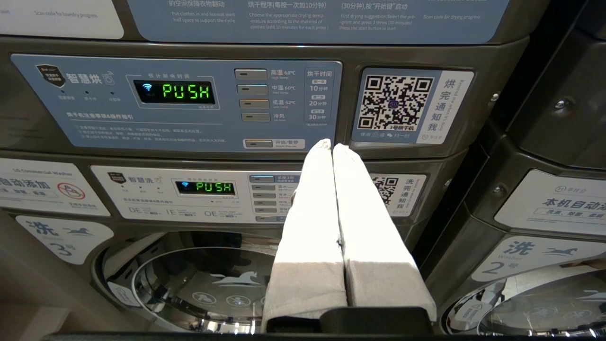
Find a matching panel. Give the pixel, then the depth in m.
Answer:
(118,118), 0.302 m

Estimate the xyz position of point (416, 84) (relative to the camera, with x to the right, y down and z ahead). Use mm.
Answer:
(102, -81, 279)

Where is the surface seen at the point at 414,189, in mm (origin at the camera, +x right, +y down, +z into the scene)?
(140, 19, 390)

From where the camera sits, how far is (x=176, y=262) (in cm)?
57.3

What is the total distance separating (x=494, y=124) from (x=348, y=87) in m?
0.236

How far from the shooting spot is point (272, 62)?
0.255 metres

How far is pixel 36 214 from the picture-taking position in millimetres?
450

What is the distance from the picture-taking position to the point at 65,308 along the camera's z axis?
76.0 cm

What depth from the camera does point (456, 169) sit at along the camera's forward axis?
0.394m

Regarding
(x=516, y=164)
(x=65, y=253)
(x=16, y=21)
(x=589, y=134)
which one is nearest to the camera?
(x=16, y=21)

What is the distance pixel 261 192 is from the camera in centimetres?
37.8

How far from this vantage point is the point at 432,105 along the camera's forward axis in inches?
11.67

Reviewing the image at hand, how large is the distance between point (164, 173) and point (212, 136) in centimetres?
9.0

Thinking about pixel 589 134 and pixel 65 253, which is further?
pixel 65 253

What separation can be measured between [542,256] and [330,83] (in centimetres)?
45.2

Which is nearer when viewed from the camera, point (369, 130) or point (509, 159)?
point (369, 130)

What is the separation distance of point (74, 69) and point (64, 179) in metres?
0.179

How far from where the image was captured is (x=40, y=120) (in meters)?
0.309
